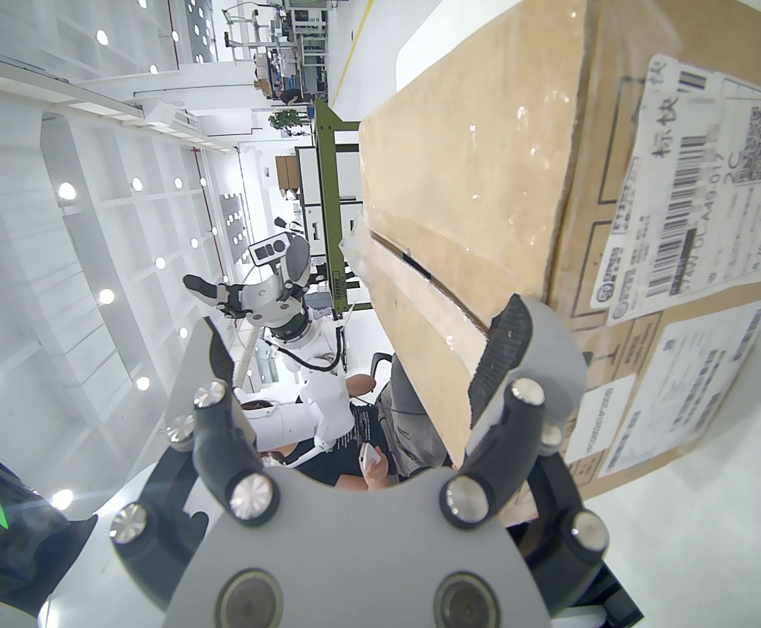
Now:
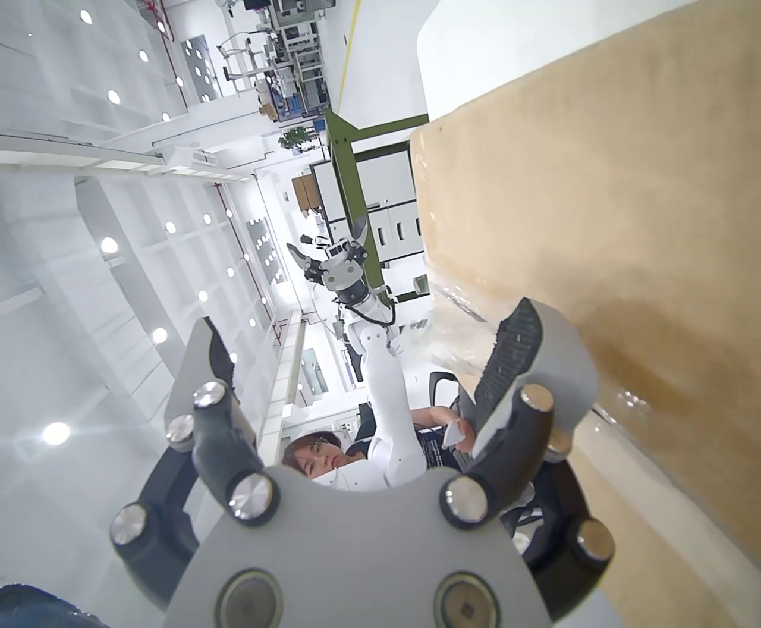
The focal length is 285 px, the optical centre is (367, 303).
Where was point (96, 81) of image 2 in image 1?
[86, 17]
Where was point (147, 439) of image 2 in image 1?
[75, 403]
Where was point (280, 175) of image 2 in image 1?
[264, 153]
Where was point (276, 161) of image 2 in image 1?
[263, 139]
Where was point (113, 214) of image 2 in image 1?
[77, 160]
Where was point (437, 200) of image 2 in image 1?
[371, 169]
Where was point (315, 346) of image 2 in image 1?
hidden
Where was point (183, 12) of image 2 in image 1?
out of view
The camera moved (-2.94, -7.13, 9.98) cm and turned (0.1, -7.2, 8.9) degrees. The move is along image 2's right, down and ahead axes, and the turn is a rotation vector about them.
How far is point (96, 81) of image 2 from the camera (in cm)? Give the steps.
Same point in image 1: (86, 17)
Lens distortion: too large to triangulate
Estimated depth ≈ 374.5 cm
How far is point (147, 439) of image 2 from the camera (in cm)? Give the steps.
Same point in image 1: (75, 403)
Lens distortion: too large to triangulate
Estimated depth ≈ 407.6 cm
